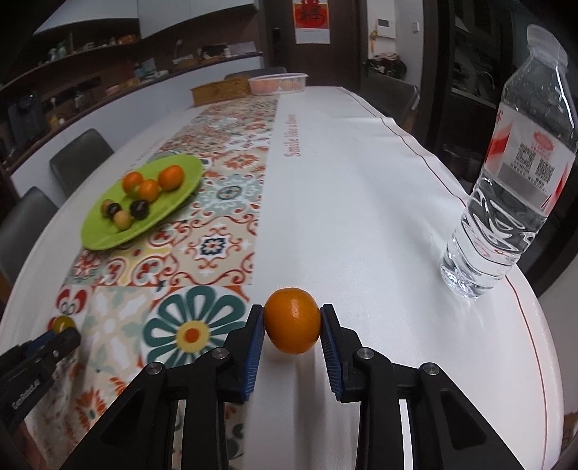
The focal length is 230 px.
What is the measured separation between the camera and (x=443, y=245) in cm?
18.7

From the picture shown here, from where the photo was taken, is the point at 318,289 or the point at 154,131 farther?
the point at 154,131

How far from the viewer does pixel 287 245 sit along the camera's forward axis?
0.662 feet

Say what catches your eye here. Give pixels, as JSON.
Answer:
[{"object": "water bottle", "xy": [508, 188]}]

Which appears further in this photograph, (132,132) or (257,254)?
(132,132)

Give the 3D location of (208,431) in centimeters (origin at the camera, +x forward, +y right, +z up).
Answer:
(3.7, -2.0, -4.8)

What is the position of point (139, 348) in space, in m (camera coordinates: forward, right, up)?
(0.134, -0.121, -0.088)

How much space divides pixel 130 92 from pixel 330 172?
5.517 ft

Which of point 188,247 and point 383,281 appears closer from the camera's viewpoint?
point 383,281

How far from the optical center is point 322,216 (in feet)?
0.741

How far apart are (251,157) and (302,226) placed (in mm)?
183

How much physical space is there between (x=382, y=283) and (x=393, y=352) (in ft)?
0.187

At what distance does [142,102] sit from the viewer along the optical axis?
47.25 inches

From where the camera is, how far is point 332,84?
1907mm

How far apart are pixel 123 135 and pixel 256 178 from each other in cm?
141.4

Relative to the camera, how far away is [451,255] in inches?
5.74

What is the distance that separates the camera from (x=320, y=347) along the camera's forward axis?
0.443 feet

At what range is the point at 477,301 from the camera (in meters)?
0.139
